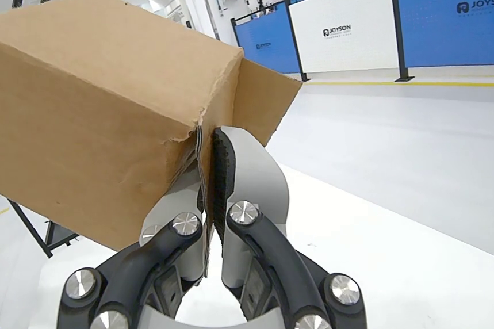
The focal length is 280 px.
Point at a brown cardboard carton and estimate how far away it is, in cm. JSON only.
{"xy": [94, 98], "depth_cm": 8.6}
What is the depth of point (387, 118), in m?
2.249
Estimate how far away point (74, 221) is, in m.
0.124
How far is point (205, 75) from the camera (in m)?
0.108
